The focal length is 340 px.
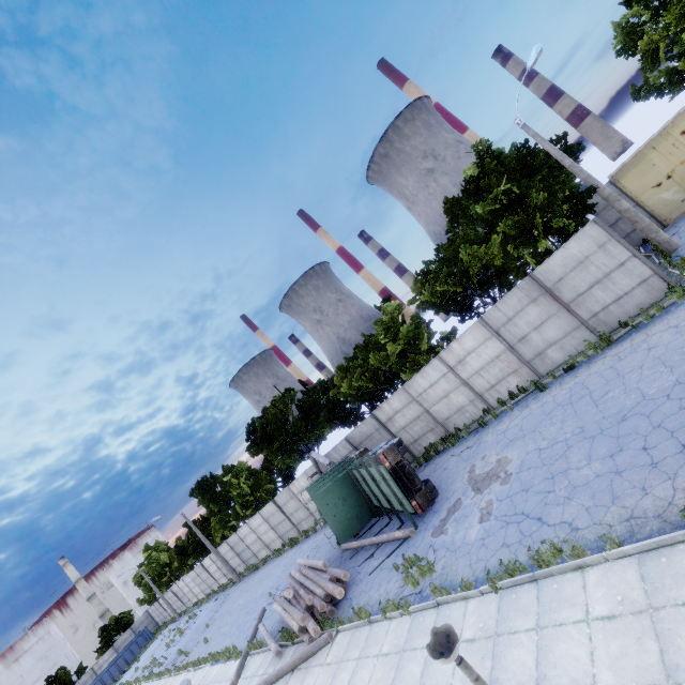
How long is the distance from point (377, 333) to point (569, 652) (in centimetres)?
1862

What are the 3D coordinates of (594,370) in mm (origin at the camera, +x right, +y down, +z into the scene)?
(8900, 1002, 12094)

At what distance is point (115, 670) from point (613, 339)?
234ft

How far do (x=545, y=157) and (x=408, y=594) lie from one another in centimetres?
2049

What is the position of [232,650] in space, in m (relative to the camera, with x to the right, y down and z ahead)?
(-6.13, 17.18, 19.12)

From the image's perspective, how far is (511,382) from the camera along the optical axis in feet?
52.0

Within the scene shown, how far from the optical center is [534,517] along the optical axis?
8.71m

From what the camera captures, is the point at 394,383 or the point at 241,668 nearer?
the point at 241,668

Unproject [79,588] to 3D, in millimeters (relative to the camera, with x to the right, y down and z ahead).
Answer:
(-59361, 55492, 77375)

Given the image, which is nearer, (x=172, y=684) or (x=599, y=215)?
(x=599, y=215)

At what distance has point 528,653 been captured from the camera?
6.14m

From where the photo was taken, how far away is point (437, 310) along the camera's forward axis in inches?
775

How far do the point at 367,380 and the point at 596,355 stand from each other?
12107 mm

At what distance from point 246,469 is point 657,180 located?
3785cm

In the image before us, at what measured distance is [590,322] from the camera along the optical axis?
1355cm

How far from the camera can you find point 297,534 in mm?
28688

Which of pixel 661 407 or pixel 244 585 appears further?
pixel 244 585

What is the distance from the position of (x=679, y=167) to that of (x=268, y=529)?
37.0 metres

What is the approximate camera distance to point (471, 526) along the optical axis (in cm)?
1057

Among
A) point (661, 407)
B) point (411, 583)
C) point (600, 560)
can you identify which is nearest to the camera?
point (600, 560)

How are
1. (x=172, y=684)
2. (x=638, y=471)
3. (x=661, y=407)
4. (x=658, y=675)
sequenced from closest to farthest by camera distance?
(x=658, y=675)
(x=638, y=471)
(x=661, y=407)
(x=172, y=684)

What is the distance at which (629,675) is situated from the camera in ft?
15.7

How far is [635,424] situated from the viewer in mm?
8508
